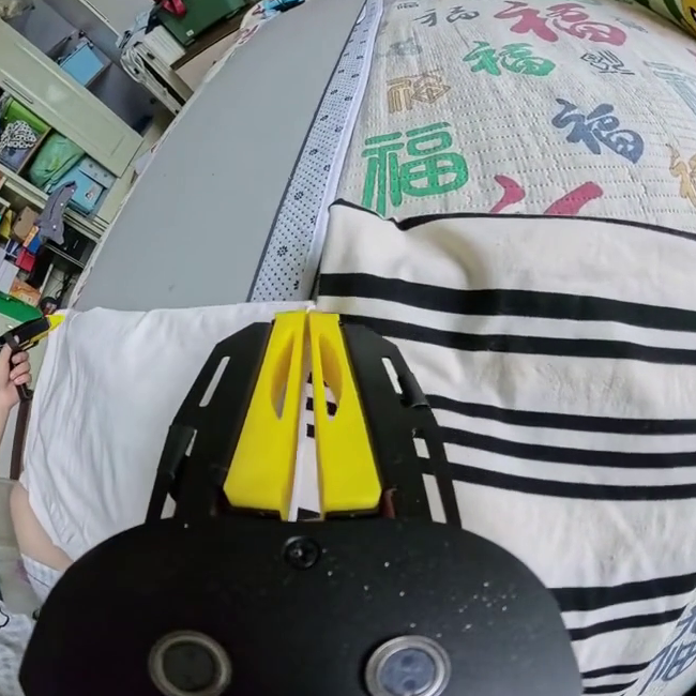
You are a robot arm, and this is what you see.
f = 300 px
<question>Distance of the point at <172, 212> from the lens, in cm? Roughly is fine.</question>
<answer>approximately 37 centimeters</answer>
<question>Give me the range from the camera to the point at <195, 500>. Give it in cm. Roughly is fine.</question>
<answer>approximately 6 centimeters</answer>
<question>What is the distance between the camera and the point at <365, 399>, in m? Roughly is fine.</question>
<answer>approximately 0.08 meters</answer>
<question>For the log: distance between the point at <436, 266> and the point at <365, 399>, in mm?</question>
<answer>approximately 124 millimeters</answer>
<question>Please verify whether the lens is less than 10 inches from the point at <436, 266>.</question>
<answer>yep</answer>
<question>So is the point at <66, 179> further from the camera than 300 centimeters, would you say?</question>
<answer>nope</answer>
